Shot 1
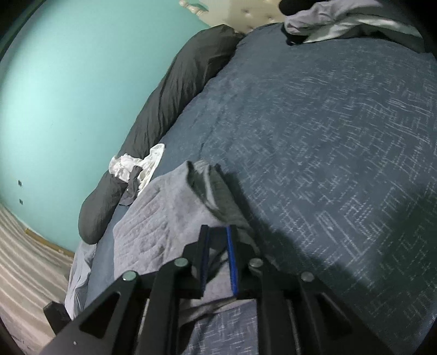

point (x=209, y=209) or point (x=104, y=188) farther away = point (x=104, y=188)
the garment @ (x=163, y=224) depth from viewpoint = 171 millimeters
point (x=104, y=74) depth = 761 millimeters
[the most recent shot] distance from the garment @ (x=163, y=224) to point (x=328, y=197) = 161 millimeters
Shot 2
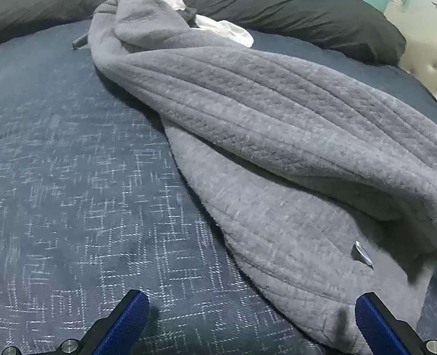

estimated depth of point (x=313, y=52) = 682 millimeters
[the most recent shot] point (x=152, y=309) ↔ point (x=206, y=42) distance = 225 millimeters
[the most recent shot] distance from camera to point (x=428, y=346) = 45 millimeters
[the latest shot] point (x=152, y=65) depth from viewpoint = 215 millimeters
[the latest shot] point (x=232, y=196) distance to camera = 163 millimeters
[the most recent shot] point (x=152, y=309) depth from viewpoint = 126 millimeters
